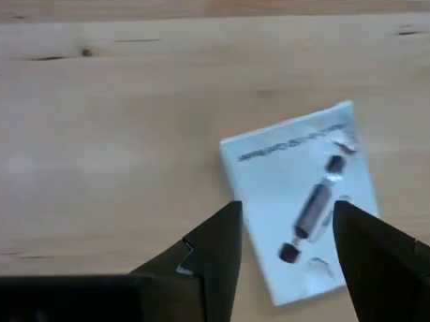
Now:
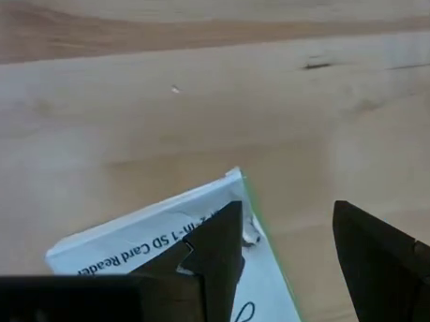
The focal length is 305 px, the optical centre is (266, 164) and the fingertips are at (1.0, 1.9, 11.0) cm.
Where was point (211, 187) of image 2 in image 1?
[331, 108]
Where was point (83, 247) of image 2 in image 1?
[245, 140]
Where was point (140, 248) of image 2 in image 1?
[279, 145]
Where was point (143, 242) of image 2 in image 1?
[282, 142]
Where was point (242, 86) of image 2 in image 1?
[352, 44]
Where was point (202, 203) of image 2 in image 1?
[324, 119]
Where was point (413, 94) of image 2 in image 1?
out of view
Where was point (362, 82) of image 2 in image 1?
out of view
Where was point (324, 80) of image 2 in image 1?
[411, 44]
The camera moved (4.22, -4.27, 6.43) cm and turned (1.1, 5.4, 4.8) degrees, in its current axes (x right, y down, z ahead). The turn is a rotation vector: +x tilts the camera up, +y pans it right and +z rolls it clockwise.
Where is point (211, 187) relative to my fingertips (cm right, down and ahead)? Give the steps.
Same point in image 1: (331, 108)
Lens distortion: small
Corrected for the turn = (331, 108) rotated by (-1.1, -5.4, -4.8) degrees = (297, 111)
Parallax in x = 297 - 211 = 86 px
Pixels from centre = 297 - 266 = 31 px
Depth = (focal length * move right - pixels from centre * move ahead) / parallax = (305 * 4.22 - 31 * 6.43) / 86 = (1287.1 - 199.33) / 86 = 1087.77 / 86 = 12.6 cm
Right of the camera = (x - centre x) * depth / focal length = (211 - 266) * 12.6 / 305 = -2.3 cm
Down from the camera = (y - centre y) * depth / focal length = (187 - 164) * 12.6 / 305 = 1.0 cm
Offset = (right, down, depth) - fingertips = (-2.3, 1.0, 12.6) - (1.0, 1.9, 11.0) = (-3.3, -0.9, 1.6) cm
Between the fingers? no
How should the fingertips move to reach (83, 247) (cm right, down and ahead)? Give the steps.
Same point in image 1: (245, 140)
Lens distortion: small
Corrected for the turn = (245, 140) rotated by (-1.1, -5.4, -4.8) degrees = (214, 149)
Parallax in x = 214 - 83 = 131 px
Pixels from centre = 214 - 266 = -52 px
Depth = (focal length * move right - pixels from centre * move ahead) / parallax = (305 * 4.22 - (-52) * 6.43) / 131 = (1287.1 - (-334.36)) / 131 = 1621.46 / 131 = 12.4 cm
Right of the camera = (x - centre x) * depth / focal length = (83 - 266) * 12.4 / 305 = -7.4 cm
Down from the camera = (y - centre y) * depth / focal length = (247 - 164) * 12.4 / 305 = 3.4 cm
Offset = (right, down, depth) - fingertips = (-7.4, 3.4, 12.4) - (1.0, 1.9, 11.0) = (-8.4, 1.5, 1.4) cm
Between the fingers? no
